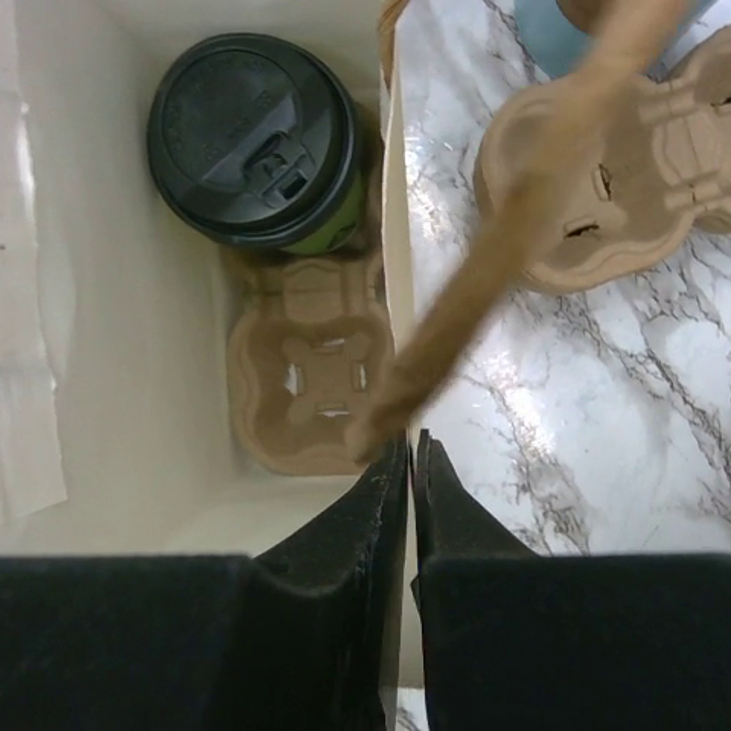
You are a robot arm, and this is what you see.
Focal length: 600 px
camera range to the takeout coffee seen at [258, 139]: 24.3 cm
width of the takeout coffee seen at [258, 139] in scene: 8.7 cm
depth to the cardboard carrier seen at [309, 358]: 35.8 cm
